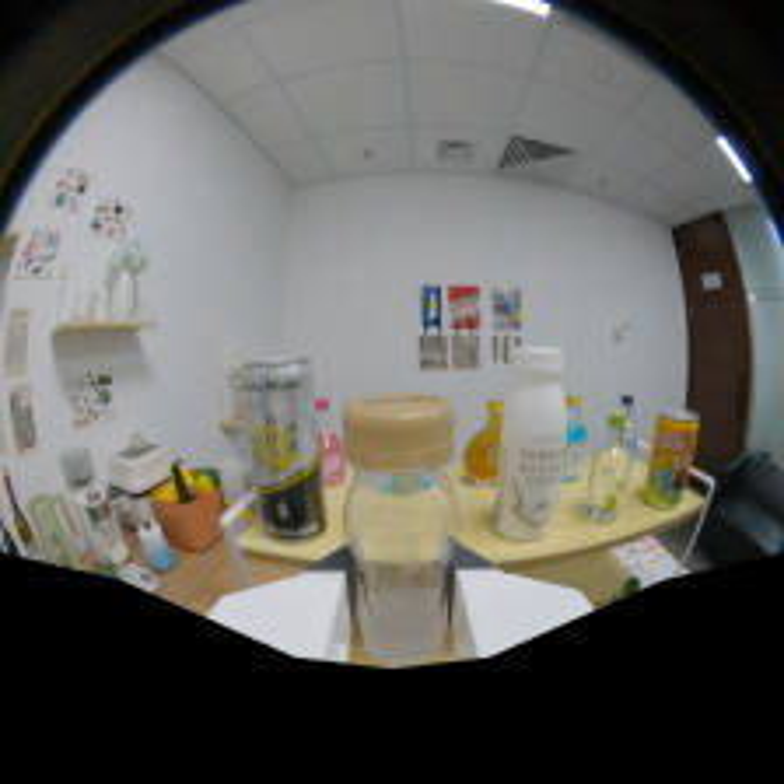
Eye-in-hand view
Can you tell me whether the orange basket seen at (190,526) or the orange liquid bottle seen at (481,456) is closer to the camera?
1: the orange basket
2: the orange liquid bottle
2: the orange liquid bottle
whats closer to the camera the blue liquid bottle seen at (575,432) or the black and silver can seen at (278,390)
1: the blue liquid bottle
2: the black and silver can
2: the black and silver can
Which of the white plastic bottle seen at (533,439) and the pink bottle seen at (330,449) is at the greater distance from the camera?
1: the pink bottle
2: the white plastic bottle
1: the pink bottle
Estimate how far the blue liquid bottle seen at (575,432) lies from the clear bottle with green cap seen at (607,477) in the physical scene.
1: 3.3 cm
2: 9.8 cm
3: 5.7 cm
2: 9.8 cm
